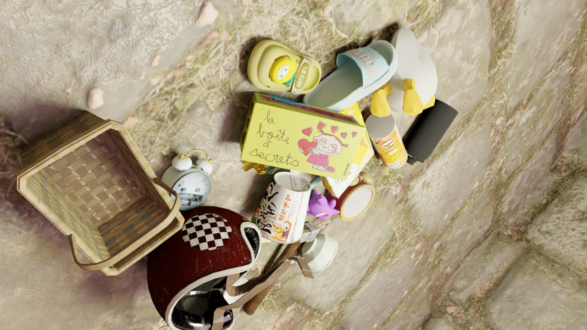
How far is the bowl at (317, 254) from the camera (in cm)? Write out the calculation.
Edges: (306, 262), (337, 241)
Actual size parallel to the image plane ~ 10.4 cm
Size in pixels = sqrt((337 - 306)**2 + (262 - 241)**2) = 37 px
Focal length ~ 420 px
Distance from the camera = focal length * actual size / size in pixels = 420 * 10.4 / 37 = 118.1 cm
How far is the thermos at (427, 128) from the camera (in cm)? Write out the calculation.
Edges: (446, 103), (407, 162)
Actual size parallel to the image plane ~ 21.1 cm
Size in pixels = sqrt((446 - 407)**2 + (162 - 103)**2) = 71 px
Distance from the camera = focal length * actual size / size in pixels = 420 * 21.1 / 71 = 124.8 cm
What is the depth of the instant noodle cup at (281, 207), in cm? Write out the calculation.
Edges: (288, 172), (274, 241)
Actual size parallel to the image plane ~ 15.8 cm
Size in pixels = sqrt((288 - 274)**2 + (241 - 172)**2) = 70 px
Distance from the camera = focal length * actual size / size in pixels = 420 * 15.8 / 70 = 94.8 cm
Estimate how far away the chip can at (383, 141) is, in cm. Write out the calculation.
Edges: (372, 114), (393, 168)
Actual size parallel to the image plane ~ 15.5 cm
Size in pixels = sqrt((393 - 372)**2 + (168 - 114)**2) = 58 px
Distance from the camera = focal length * actual size / size in pixels = 420 * 15.5 / 58 = 112.2 cm
